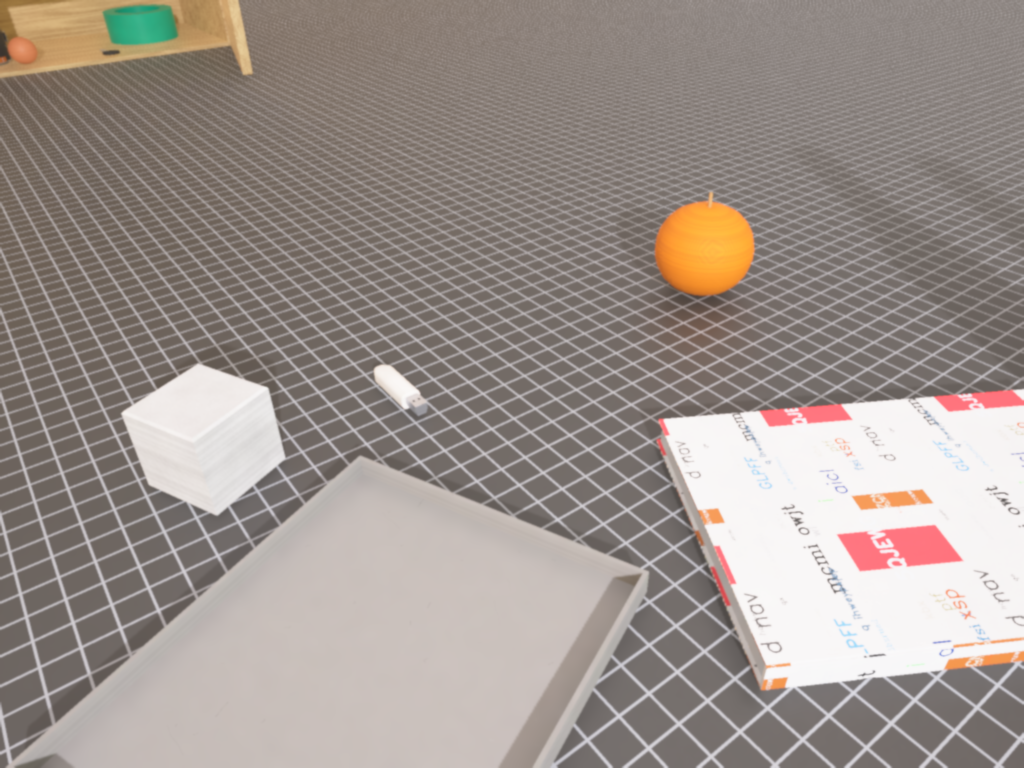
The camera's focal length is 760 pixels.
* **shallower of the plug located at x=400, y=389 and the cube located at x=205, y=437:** the cube
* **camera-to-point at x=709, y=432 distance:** 40.6 centimetres
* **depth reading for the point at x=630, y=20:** 148.2 centimetres
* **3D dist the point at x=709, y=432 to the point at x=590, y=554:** 10.8 centimetres
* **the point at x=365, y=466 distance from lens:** 39.7 centimetres
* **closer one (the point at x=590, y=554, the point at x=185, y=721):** the point at x=185, y=721
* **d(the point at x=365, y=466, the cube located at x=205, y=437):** 8.0 centimetres
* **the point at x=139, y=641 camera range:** 32.2 centimetres
